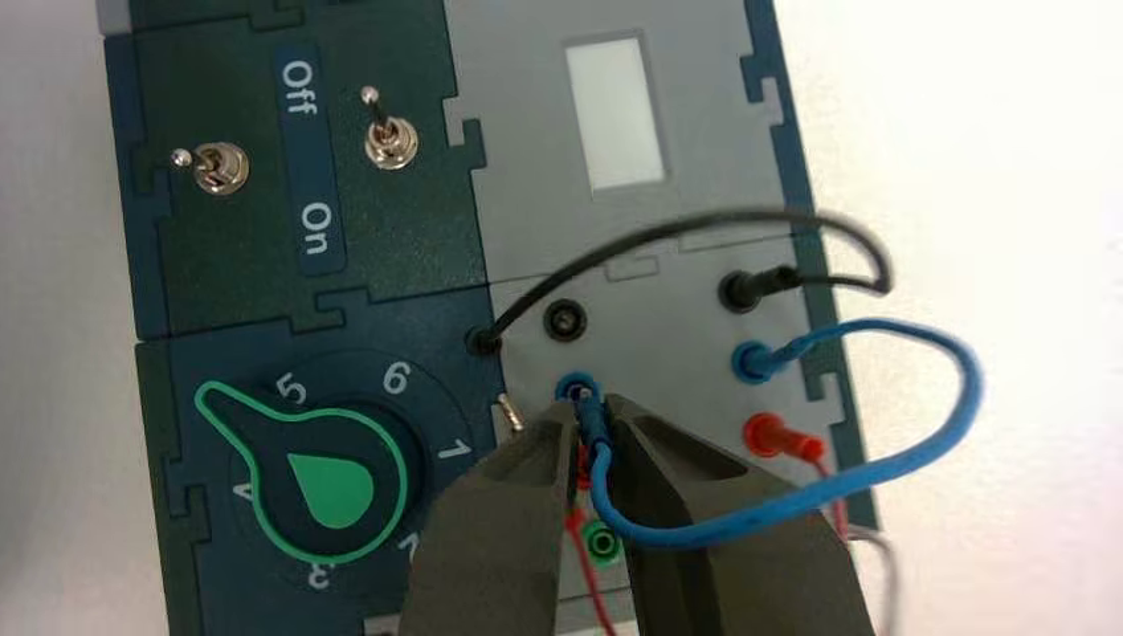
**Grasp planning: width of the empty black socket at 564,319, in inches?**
0.5 inches

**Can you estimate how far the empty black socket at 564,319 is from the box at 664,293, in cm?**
3.3 centimetres

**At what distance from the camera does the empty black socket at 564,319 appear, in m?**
0.175 metres

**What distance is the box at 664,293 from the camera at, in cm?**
17.8 centimetres

